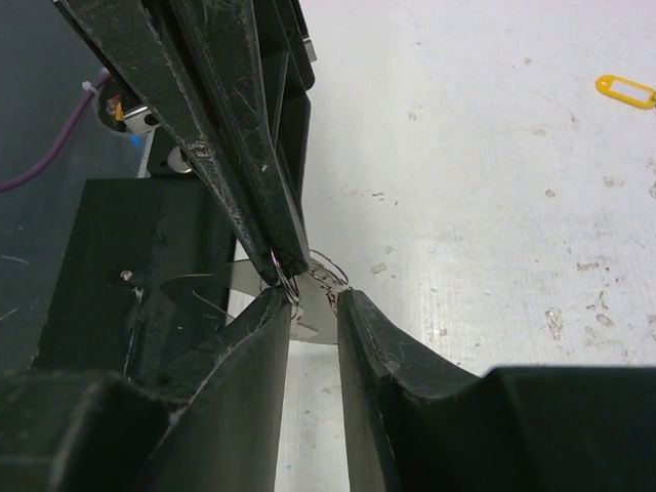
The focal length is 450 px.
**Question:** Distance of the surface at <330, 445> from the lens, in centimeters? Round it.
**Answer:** 28 cm from the camera.

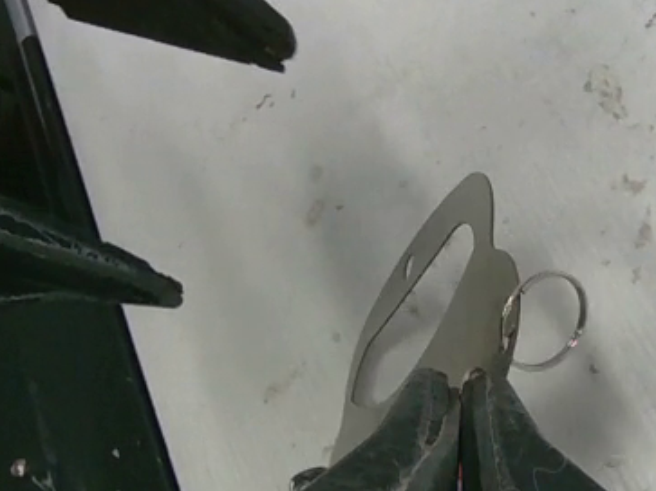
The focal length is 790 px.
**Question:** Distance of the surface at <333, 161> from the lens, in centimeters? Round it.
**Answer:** 32 cm from the camera.

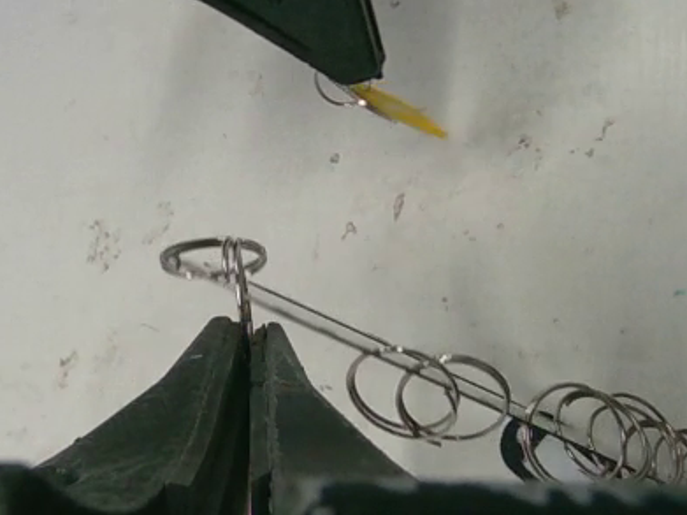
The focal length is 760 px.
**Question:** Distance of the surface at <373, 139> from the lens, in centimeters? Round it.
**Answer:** 33 cm from the camera.

